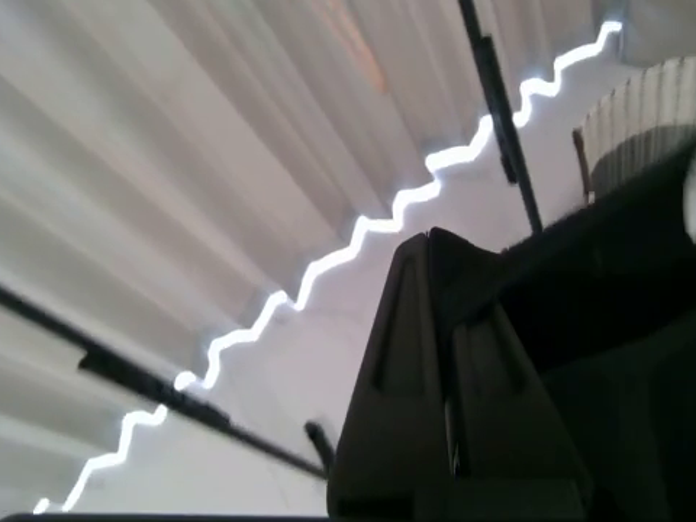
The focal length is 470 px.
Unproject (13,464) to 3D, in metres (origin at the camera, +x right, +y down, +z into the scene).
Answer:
(-0.901, 0.554, 1.354)

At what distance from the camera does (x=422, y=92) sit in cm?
140.5

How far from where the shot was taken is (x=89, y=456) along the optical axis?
1.45 metres

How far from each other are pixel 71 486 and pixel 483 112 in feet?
5.69

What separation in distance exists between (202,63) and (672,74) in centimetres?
98.3

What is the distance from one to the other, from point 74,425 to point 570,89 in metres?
1.88

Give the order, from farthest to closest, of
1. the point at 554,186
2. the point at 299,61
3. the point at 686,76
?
the point at 554,186 → the point at 299,61 → the point at 686,76

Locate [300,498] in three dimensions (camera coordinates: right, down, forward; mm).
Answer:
(-116, 596, 1194)

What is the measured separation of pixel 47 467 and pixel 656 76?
1.82m

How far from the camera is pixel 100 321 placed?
1.27 m

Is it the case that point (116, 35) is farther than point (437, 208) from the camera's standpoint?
No

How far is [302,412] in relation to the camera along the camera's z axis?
1.33 meters

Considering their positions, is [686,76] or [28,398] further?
[28,398]

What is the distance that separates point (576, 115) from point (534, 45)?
10.48 inches

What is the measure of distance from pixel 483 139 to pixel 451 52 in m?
0.34

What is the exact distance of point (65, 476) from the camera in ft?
4.75

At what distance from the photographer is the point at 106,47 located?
0.97 m

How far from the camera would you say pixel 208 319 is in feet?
4.75

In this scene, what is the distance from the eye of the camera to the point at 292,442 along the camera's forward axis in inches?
50.94

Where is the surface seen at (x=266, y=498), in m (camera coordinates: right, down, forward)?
(-0.208, 0.612, 1.233)

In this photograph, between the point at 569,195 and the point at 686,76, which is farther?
the point at 569,195

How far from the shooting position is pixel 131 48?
3.263ft

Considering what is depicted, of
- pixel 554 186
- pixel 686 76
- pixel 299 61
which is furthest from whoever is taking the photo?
pixel 554 186
